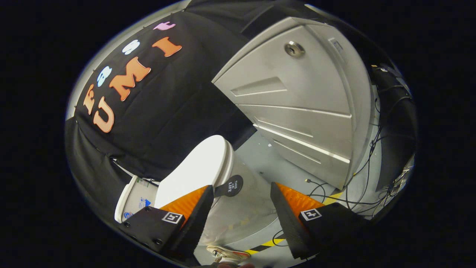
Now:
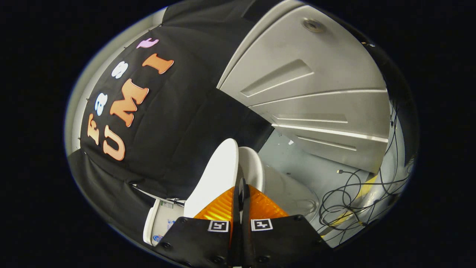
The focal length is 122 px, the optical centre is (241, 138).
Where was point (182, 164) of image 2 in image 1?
[164, 145]
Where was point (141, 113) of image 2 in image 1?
[138, 90]
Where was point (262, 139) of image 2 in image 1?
[244, 136]
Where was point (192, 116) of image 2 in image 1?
[184, 102]
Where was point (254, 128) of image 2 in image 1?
[240, 124]
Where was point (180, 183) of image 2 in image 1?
[158, 164]
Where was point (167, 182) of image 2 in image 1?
[146, 160]
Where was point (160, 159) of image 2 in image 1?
[145, 137]
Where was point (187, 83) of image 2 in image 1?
[187, 70]
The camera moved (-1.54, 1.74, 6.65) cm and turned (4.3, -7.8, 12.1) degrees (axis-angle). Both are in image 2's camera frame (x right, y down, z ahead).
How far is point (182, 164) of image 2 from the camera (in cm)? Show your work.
Match in image 1: (164, 145)
Lens distortion: too large to triangulate
Depth ≈ 88.0 cm
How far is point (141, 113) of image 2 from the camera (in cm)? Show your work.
Match in image 1: (138, 90)
Lens distortion: too large to triangulate
Depth ≈ 65.2 cm
